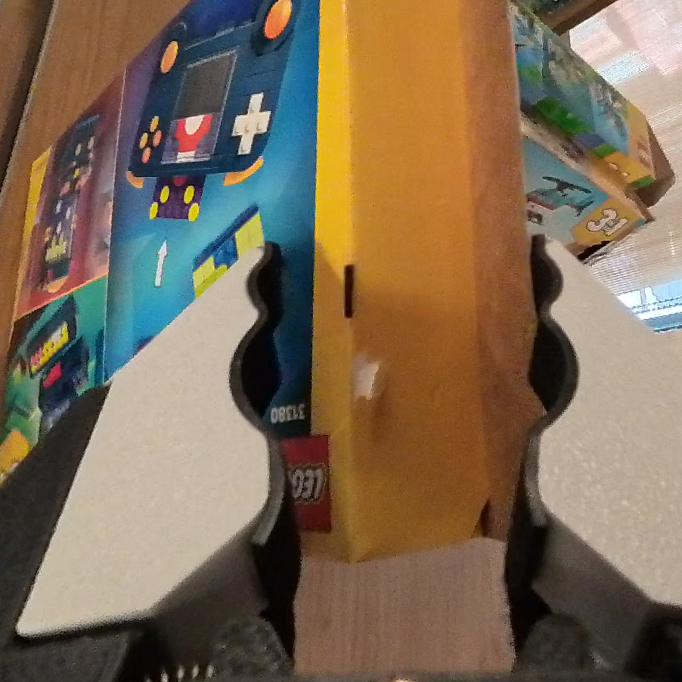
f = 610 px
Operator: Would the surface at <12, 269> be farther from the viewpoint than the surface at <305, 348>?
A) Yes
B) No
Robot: A
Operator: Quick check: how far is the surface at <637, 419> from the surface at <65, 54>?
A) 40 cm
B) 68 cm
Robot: A
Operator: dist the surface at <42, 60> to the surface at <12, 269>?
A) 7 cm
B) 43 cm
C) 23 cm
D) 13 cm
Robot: D
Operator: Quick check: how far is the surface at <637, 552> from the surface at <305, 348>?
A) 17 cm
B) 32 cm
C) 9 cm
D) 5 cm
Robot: C
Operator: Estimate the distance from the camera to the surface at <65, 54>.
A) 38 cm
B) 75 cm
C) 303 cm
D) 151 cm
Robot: A
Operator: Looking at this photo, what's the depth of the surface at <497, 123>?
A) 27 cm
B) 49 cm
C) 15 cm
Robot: C
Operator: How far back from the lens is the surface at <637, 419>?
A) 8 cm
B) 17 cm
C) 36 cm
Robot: A
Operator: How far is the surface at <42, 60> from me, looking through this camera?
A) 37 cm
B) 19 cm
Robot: A
